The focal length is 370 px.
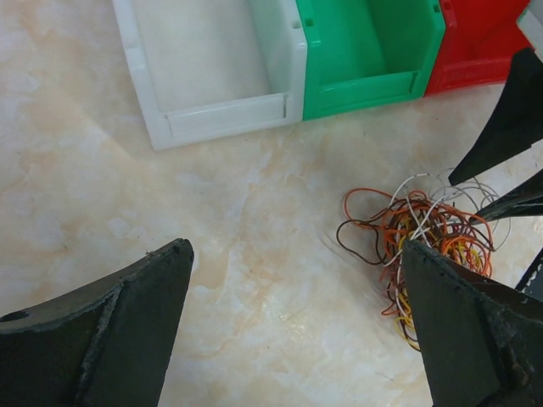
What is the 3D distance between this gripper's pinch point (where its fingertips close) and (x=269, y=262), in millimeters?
173

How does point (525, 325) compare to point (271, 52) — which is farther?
point (271, 52)

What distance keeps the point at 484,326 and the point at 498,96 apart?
15.51 inches

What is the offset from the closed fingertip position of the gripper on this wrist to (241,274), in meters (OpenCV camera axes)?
(-0.035, 0.041, 0.164)

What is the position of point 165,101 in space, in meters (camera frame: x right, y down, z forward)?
(-0.088, -0.085, 0.310)

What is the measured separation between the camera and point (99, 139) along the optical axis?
0.30 metres

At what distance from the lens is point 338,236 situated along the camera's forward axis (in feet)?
1.09

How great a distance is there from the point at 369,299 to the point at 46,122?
30.8 cm

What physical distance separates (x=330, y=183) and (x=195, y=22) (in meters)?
0.18

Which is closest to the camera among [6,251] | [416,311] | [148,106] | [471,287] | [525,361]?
[525,361]

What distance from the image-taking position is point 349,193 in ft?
1.11

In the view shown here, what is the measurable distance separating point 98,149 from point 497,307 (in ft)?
0.97

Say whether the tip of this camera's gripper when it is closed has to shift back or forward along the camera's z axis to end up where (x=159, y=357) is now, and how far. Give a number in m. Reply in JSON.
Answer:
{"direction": "back", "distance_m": 0.029}

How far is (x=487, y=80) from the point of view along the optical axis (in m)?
0.35

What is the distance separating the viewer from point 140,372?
0.10 metres

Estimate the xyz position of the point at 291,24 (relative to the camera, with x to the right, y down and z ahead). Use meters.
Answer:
(0.014, -0.127, 0.258)

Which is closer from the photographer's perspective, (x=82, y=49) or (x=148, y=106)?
(x=148, y=106)

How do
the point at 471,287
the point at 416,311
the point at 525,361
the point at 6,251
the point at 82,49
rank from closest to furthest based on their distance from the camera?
the point at 525,361
the point at 471,287
the point at 416,311
the point at 6,251
the point at 82,49

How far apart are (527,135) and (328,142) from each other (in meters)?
0.16

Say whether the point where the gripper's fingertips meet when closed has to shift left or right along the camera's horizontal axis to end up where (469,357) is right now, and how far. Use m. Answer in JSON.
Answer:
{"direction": "right", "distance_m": 0.040}

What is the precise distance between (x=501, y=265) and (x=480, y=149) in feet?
0.55

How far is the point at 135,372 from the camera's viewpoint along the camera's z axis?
0.10 metres

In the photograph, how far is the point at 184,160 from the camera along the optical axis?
0.31 m

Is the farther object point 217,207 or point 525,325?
point 217,207

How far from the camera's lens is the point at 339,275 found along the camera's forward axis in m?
0.33

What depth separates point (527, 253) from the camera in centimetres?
37.4

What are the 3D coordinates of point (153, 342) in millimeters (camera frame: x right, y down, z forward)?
(-36, 43, 114)
